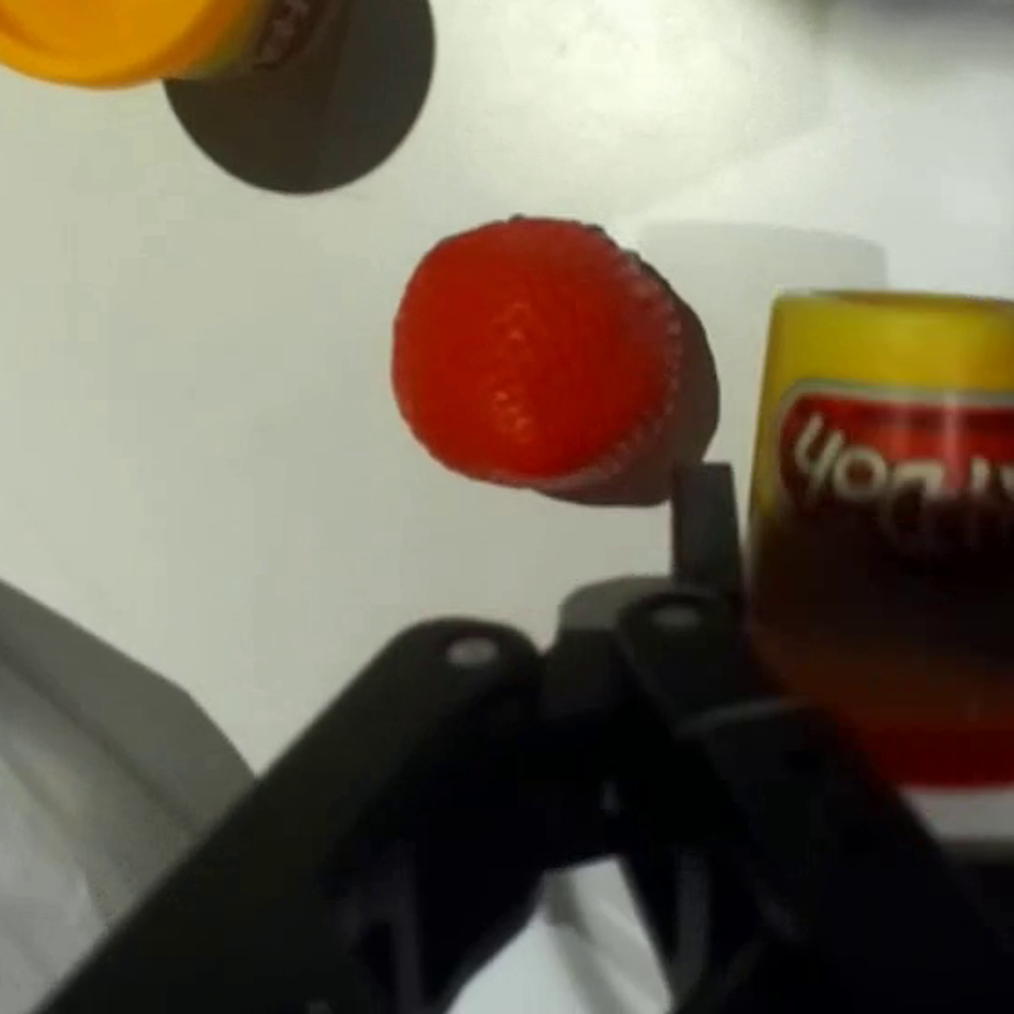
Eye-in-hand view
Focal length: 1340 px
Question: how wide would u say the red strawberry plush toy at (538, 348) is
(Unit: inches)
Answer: The true width of the red strawberry plush toy at (538, 348) is 1.7 in.

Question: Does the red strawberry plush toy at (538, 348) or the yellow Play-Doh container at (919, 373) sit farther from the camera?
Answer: Of the red strawberry plush toy at (538, 348) and the yellow Play-Doh container at (919, 373), the one farther from the camera is the red strawberry plush toy.

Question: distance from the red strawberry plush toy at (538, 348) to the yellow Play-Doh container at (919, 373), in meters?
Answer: The red strawberry plush toy at (538, 348) and the yellow Play-Doh container at (919, 373) are 0.061 m apart.

